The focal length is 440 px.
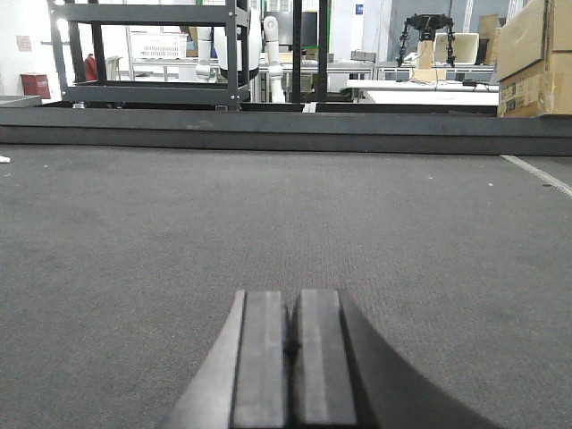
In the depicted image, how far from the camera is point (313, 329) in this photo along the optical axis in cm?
9.6

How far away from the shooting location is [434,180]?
2.463 ft

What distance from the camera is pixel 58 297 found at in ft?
1.35

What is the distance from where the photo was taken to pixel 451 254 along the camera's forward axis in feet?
1.61

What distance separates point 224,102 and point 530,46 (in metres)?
1.00

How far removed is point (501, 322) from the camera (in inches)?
14.67

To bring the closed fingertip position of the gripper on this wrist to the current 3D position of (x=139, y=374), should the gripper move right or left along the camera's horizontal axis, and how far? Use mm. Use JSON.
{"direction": "left", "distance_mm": 103}

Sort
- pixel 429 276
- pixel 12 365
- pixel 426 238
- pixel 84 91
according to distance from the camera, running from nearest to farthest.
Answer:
pixel 12 365 → pixel 429 276 → pixel 426 238 → pixel 84 91

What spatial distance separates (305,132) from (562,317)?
62.3cm

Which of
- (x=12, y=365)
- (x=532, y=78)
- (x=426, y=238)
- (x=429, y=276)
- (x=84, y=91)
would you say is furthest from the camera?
(x=84, y=91)

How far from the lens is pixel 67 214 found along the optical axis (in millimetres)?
601

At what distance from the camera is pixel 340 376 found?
0.08m

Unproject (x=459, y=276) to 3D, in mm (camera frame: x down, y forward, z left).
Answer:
(77, 445, -174)

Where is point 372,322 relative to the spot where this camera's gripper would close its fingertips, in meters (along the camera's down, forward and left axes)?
(0.073, 0.253, -0.073)

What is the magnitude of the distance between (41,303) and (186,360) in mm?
164

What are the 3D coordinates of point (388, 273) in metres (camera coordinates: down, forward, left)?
(0.075, 0.449, -0.104)

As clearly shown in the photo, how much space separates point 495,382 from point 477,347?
3.7 centimetres

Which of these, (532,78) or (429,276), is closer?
(429,276)

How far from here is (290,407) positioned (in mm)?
79

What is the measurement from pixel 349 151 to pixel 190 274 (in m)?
0.56

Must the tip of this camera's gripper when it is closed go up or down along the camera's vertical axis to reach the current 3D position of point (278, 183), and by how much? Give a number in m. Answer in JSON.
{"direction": "up", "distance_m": 0.057}

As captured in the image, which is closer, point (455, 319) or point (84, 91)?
point (455, 319)

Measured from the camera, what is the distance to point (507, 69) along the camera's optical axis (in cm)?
99.3

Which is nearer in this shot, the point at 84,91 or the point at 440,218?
the point at 440,218

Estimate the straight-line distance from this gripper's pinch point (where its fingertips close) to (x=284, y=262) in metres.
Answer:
0.36

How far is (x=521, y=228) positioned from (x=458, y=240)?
99 mm

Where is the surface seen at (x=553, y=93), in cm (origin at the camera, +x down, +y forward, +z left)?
(-20.1, 84.1, -50.5)
